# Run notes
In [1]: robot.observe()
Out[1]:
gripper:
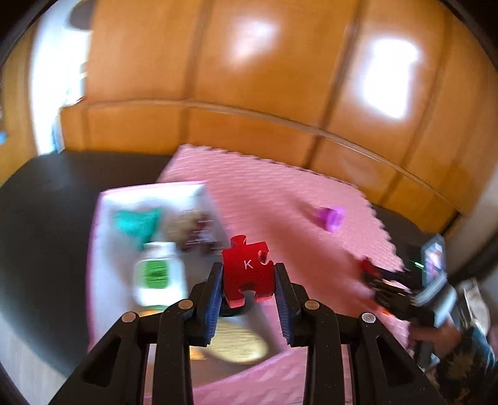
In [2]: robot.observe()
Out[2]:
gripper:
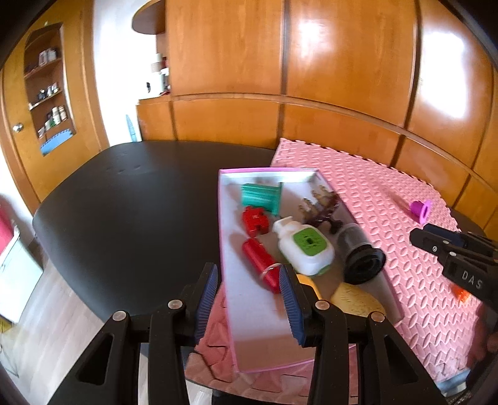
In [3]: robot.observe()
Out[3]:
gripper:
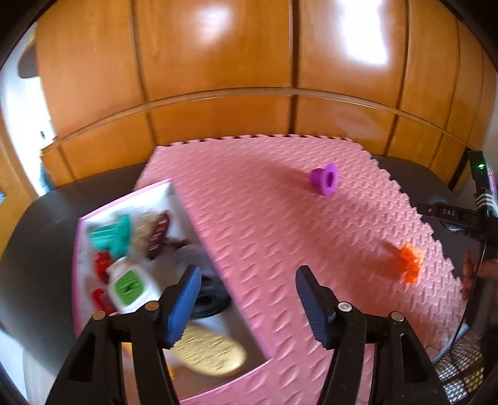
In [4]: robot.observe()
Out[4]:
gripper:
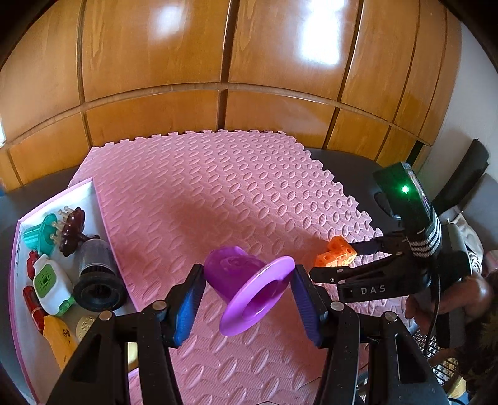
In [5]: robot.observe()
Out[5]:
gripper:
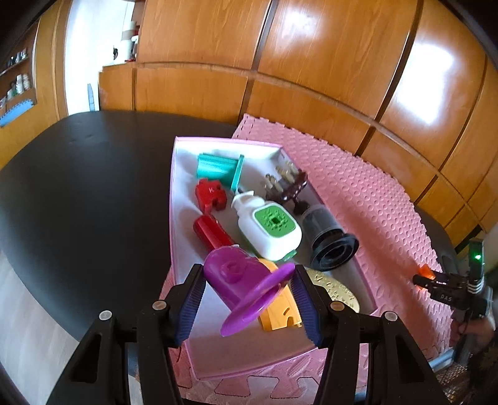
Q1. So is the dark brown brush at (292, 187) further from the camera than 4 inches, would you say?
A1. yep

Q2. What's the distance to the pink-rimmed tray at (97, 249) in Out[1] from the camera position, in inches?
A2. Depth: 7.6 inches.

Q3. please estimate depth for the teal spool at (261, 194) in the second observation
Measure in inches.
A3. Around 10.6 inches.

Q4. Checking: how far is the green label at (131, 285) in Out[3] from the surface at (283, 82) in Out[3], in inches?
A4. It's about 19.9 inches.

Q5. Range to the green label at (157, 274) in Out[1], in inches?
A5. Maybe 7.0 inches.

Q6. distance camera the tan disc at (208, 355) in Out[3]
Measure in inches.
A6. Roughly 5.1 inches from the viewpoint.

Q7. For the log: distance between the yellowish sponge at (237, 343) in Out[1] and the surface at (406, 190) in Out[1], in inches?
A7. Estimated: 33.6 inches.

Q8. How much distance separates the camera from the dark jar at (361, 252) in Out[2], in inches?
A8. Depth: 7.2 inches.

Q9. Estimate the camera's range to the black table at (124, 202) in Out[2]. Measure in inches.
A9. Around 14.5 inches.

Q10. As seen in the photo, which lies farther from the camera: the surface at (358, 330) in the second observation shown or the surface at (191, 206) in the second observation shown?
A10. It's the surface at (191, 206) in the second observation shown.

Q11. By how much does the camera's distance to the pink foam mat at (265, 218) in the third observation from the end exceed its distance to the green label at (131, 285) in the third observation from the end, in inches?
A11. 4.9 inches farther.

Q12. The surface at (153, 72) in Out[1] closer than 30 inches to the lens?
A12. yep

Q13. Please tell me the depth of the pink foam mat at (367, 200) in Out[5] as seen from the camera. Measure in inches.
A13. That's 14.1 inches.

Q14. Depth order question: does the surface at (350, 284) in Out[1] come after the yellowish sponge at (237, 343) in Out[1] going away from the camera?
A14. yep

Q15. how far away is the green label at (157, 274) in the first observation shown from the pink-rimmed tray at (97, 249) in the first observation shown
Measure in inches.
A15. Roughly 4.2 inches in a straight line.

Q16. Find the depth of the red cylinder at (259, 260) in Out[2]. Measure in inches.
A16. About 8.1 inches from the camera.

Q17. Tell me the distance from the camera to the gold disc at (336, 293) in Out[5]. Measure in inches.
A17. Its depth is about 6.2 inches.

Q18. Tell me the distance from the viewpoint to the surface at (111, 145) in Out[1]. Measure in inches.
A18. The surface at (111, 145) in Out[1] sits about 19.2 inches away.

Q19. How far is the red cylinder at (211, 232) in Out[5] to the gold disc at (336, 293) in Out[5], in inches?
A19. It's about 5.2 inches.

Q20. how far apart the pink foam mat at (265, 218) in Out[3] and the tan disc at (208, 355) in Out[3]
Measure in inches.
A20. Around 7.9 inches, point to point.

